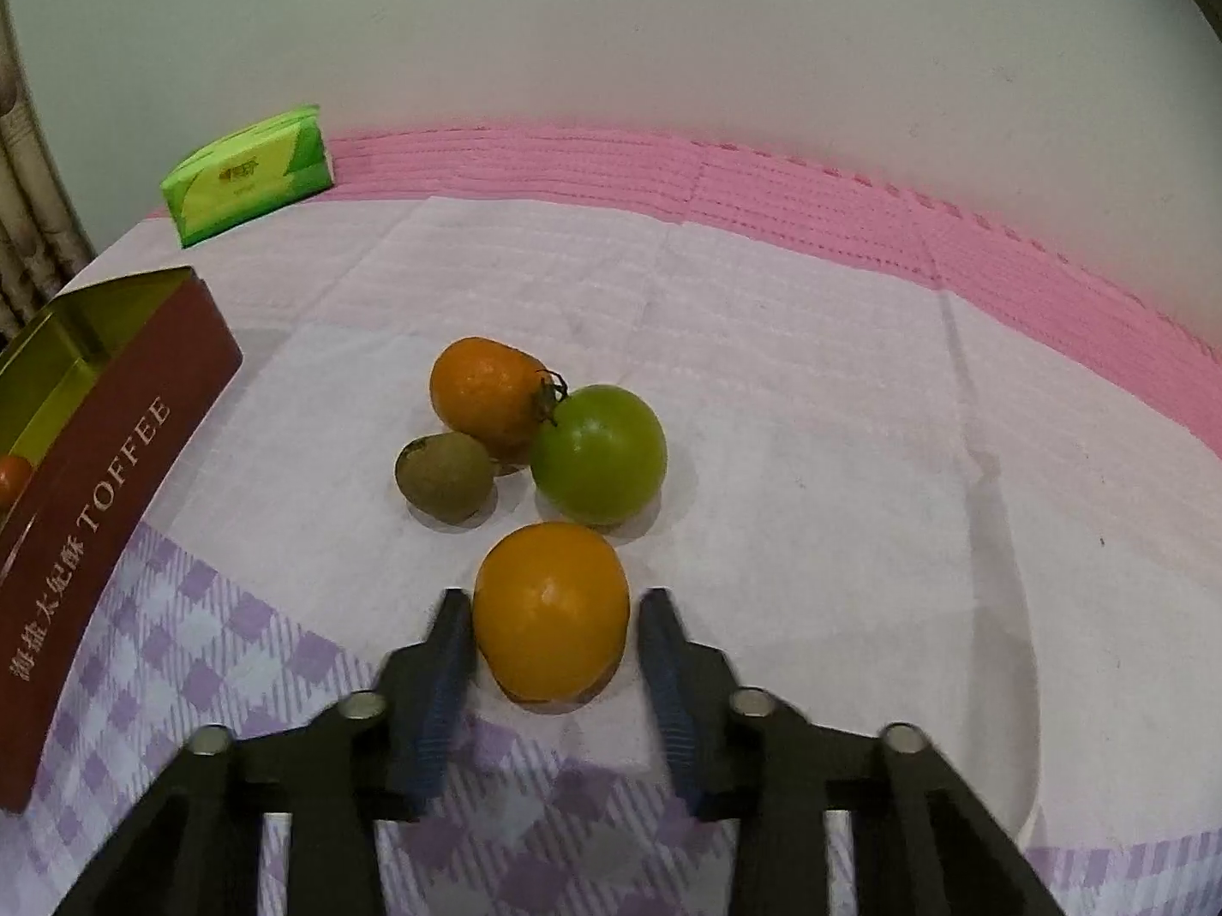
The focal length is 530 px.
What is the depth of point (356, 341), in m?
0.202
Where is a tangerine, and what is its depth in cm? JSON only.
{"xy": [482, 392], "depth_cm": 13.8}
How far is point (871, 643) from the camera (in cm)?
11.4
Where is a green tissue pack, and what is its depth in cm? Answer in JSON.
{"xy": [248, 172], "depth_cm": 29.0}
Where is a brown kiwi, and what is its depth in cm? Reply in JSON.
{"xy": [443, 476], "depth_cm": 13.3}
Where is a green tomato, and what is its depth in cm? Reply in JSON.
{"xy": [598, 453], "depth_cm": 12.3}
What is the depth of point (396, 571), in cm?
13.8
